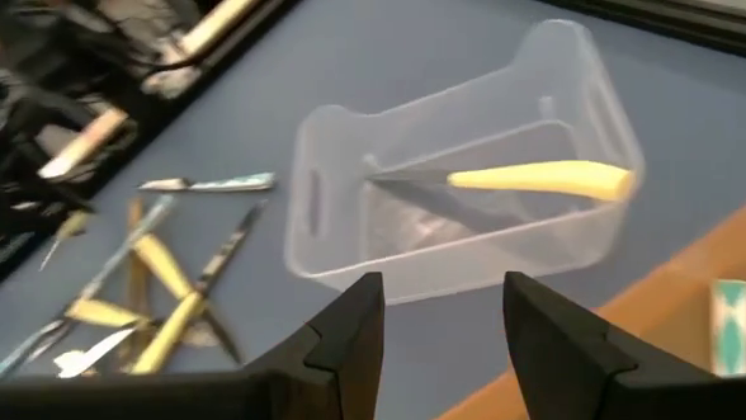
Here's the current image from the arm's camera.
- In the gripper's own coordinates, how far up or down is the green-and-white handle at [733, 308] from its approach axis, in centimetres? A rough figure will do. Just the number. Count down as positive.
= 6
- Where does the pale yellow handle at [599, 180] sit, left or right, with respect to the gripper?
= right
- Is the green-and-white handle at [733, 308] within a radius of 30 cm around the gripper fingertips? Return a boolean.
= True
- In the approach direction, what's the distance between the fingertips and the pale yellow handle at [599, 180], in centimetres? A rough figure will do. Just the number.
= 9
